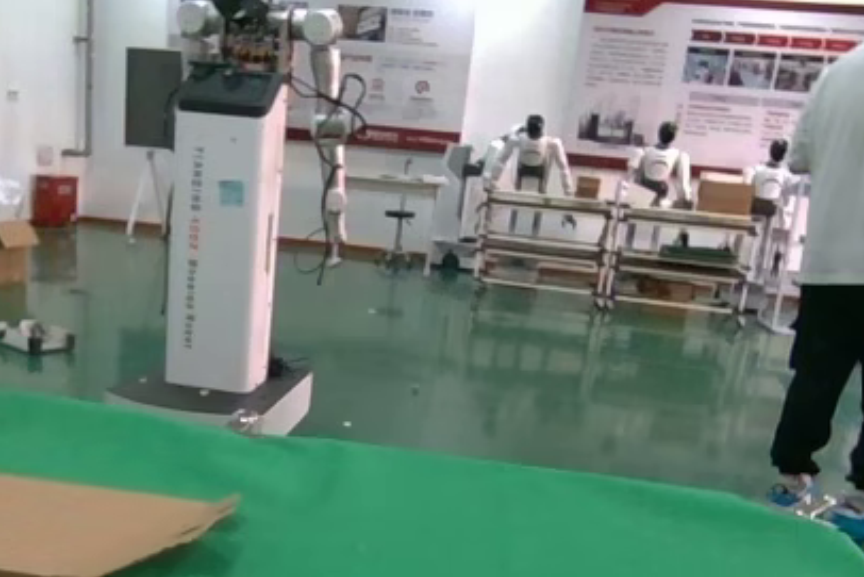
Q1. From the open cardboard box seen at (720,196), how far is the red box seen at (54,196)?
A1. 212.6 inches.

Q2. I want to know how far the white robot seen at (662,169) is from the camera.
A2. 252.1 inches.

